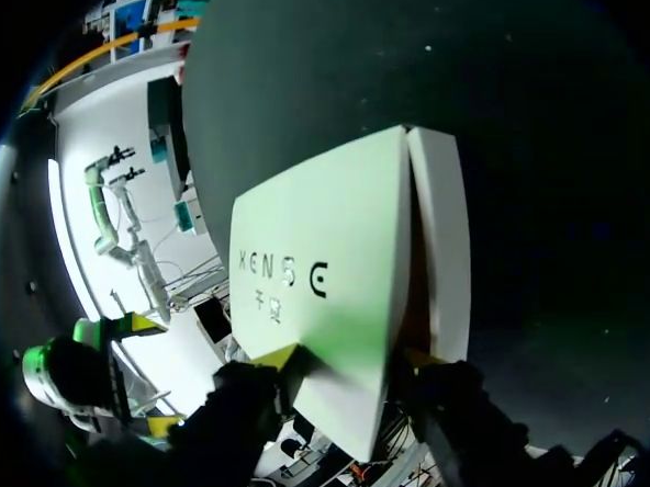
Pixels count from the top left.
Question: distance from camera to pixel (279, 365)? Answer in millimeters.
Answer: about 81 mm

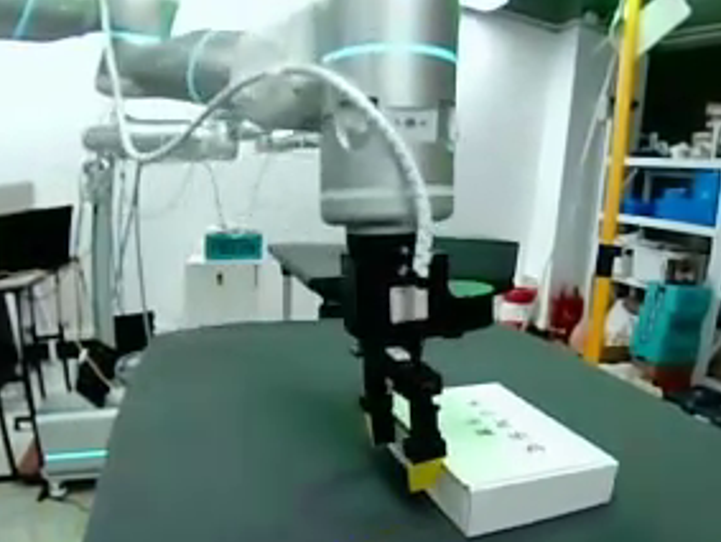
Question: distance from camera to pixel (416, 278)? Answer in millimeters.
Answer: about 372 mm

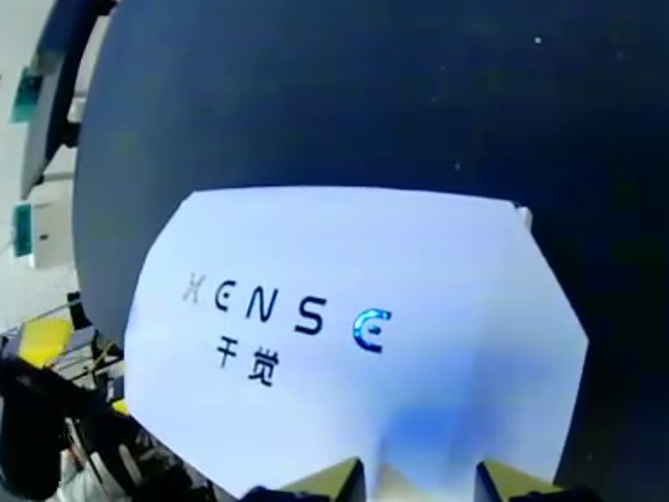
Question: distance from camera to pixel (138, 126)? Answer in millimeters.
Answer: about 365 mm

